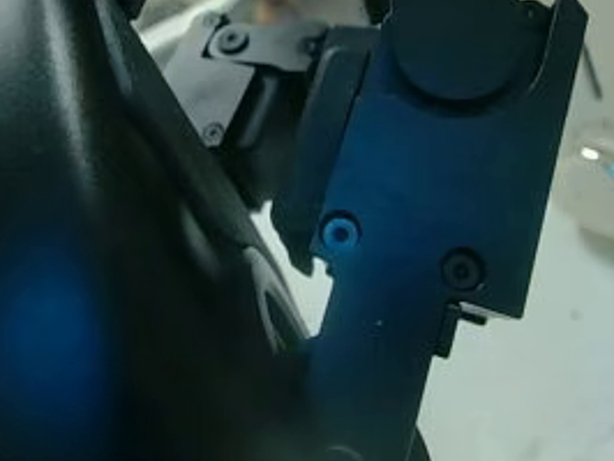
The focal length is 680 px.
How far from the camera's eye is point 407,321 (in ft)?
0.259

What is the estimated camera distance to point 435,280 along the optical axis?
7.9 centimetres

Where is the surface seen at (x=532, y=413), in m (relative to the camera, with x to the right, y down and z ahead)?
(0.074, 0.059, 0.235)

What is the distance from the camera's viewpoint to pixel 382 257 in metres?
0.080

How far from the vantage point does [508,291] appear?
78 millimetres

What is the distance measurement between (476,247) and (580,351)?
0.185m

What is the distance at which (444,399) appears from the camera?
0.846 ft

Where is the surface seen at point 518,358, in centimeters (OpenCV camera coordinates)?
(7.6, 4.5, 25.5)

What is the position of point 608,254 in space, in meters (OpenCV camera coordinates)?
(0.117, 0.009, 0.271)

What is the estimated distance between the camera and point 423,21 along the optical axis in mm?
79

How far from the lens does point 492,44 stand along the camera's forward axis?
78 millimetres

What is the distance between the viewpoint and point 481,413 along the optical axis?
9.64 inches

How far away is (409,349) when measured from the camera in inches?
3.10
